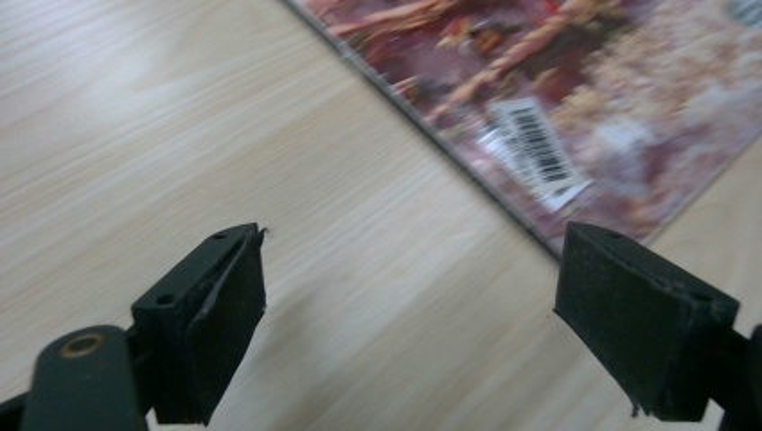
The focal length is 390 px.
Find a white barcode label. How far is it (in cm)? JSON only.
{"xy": [522, 144], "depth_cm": 13.9}
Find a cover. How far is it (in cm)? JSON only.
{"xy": [586, 99], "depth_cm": 15.0}
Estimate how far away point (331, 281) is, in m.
0.121
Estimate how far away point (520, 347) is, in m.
0.114
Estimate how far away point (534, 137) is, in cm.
14.1
